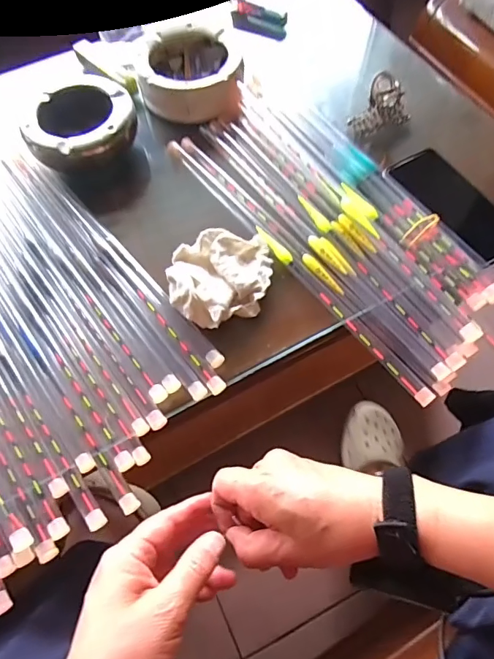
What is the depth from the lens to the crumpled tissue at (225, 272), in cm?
47.3
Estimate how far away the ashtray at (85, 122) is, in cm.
55.9
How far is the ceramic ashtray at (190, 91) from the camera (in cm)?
61.0
